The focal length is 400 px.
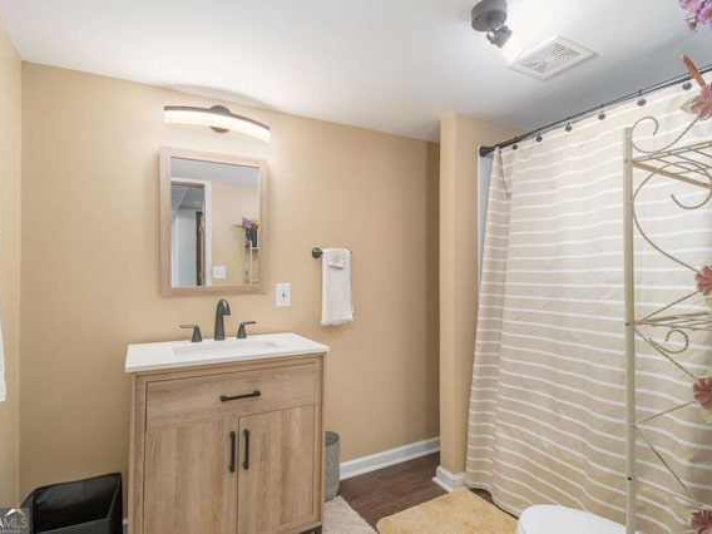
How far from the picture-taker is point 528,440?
205 cm

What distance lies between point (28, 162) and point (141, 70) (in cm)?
64

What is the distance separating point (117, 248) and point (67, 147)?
50 centimetres

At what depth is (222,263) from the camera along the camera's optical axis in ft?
6.96

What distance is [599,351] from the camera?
1.78 meters

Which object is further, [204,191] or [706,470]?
[204,191]

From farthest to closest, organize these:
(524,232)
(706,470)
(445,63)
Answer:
(524,232), (445,63), (706,470)

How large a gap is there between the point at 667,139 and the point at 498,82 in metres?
0.77

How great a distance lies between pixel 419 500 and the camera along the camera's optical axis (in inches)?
87.5

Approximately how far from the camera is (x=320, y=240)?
7.95ft

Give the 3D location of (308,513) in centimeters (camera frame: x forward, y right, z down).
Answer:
(185, -22, 114)

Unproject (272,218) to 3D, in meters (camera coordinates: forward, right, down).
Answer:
(2.27, -0.48, -0.28)

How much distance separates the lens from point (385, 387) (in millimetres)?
2645

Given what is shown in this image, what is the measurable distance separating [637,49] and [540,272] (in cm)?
103

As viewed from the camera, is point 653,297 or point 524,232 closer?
point 653,297

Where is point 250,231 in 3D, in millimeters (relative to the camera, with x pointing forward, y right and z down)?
(2188, -583, -197)

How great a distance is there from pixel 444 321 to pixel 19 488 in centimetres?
221

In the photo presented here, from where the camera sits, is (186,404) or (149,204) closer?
(186,404)

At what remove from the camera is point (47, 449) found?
1.76 metres

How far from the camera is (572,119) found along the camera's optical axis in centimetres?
206

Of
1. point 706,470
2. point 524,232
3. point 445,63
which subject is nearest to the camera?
point 706,470

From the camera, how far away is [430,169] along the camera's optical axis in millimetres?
2828

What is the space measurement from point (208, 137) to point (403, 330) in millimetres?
1682
